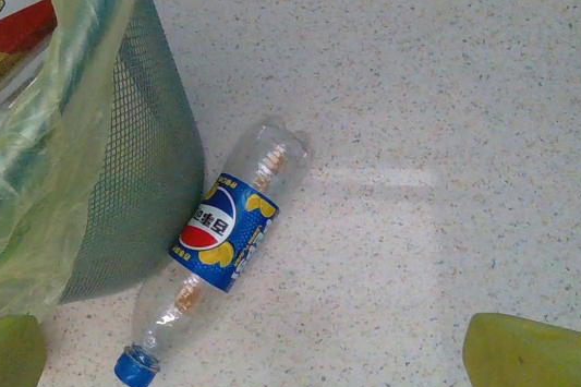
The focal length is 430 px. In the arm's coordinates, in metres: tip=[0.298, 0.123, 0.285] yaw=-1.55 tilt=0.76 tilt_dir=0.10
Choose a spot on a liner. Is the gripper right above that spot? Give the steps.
Liner: at (82, 75)
Going straight down, the gripper lands at: (276, 314)
Gap right in the picture ~ -0.044 m
Gap up in the picture ~ 0.065 m
Picture right, in the arm's axes = (cos(yaw), sin(yaw)) = (cos(-1.55), sin(-1.55)) = (0.021, -1.000)
Picture up, in the arm's axes = (-sin(yaw), cos(yaw)) = (1.000, 0.021)
Move = gap right * picture right + gap up * picture up = -0.044 * (0.021, -1.000) + 0.065 * (1.000, 0.021) = (0.064, 0.045) m
Goal = tip + move = (0.298, 0.123) + (0.064, 0.045) = (0.362, 0.168) m
Length of the move = sqrt(0.064**2 + 0.045**2) = 0.078 m
Lined up (within 0.02 m)? 0.078 >= 0.02, so no
